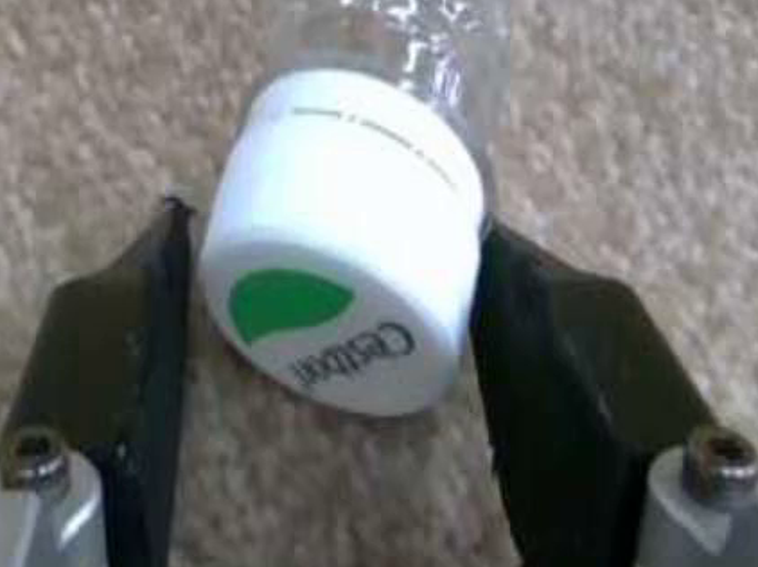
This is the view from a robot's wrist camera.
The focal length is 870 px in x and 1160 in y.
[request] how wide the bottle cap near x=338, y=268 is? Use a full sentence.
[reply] For the bottle cap near x=338, y=268, the width is 32 millimetres.
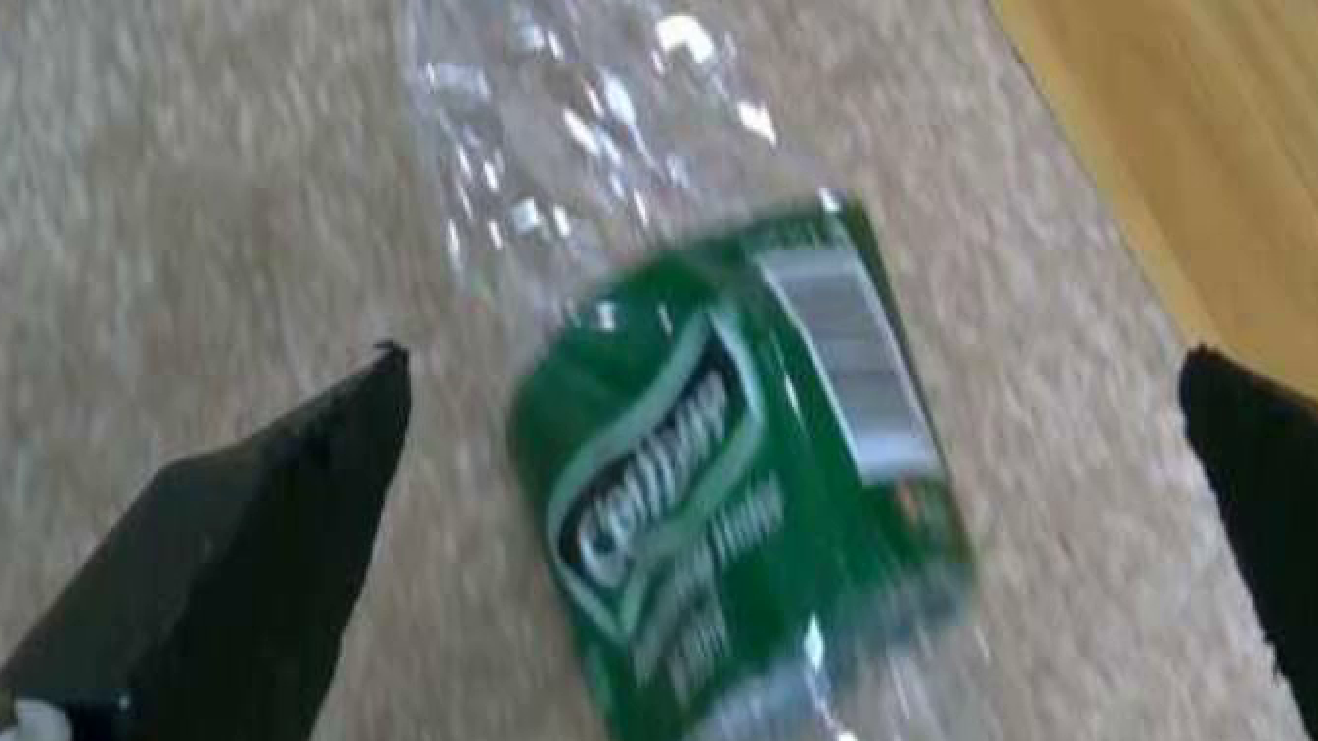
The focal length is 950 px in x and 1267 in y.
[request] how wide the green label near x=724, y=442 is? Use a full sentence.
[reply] For the green label near x=724, y=442, the width is 62 millimetres.
